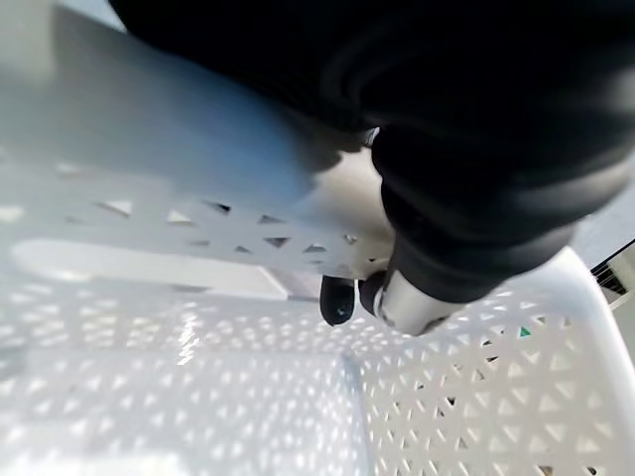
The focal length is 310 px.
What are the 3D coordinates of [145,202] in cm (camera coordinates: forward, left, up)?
(7.2, 4.2, 1.3)

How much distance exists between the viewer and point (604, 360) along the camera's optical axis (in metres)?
0.142

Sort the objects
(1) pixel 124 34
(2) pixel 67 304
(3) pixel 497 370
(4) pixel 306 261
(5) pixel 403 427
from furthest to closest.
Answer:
(5) pixel 403 427 > (3) pixel 497 370 > (2) pixel 67 304 > (4) pixel 306 261 > (1) pixel 124 34

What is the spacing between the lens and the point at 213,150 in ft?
0.214

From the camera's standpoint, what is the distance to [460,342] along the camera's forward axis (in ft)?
0.637

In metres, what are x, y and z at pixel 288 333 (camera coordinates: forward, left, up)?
(0.219, 0.025, -0.055)

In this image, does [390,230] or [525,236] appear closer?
[525,236]

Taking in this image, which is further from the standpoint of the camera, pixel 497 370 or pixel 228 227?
pixel 497 370

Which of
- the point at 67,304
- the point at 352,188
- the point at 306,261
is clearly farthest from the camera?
the point at 67,304

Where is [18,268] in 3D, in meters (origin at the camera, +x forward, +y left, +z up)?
(0.121, 0.120, -0.004)

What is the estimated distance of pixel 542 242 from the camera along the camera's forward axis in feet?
0.201

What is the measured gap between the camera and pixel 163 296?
0.508 ft

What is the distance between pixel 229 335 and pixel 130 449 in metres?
0.082

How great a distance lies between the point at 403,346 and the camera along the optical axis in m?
0.233

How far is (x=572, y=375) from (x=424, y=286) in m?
0.125

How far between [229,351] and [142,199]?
17.1cm

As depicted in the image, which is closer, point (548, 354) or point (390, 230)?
point (390, 230)

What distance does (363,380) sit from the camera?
0.264m

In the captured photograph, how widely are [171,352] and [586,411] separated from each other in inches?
9.01

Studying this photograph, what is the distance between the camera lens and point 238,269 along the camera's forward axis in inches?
5.74

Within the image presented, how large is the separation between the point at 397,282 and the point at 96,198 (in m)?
0.081

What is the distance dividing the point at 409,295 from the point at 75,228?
0.093 metres

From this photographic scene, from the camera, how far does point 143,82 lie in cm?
5.7
